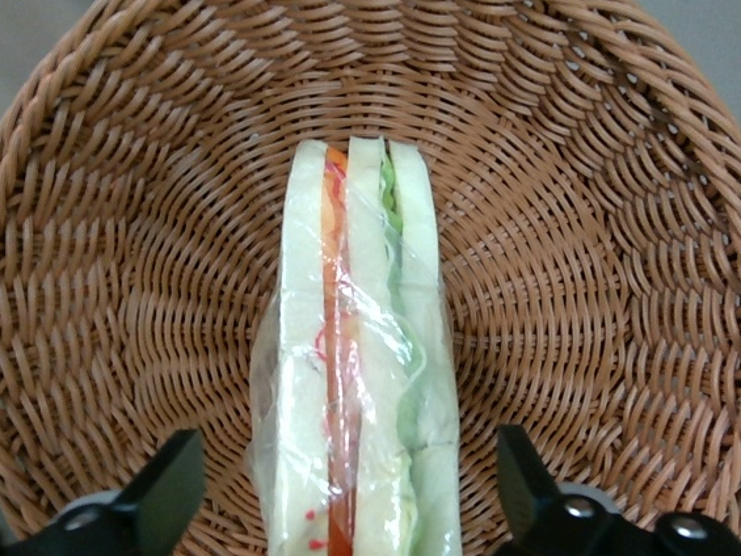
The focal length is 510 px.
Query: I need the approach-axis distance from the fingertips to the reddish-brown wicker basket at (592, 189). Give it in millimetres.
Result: Around 53 mm
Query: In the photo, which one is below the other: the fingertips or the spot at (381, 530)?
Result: The spot at (381, 530)
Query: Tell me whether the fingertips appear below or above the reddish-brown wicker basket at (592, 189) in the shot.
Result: Below
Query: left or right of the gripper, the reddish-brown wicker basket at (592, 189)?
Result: Right
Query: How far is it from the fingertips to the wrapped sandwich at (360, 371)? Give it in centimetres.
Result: Around 3 cm
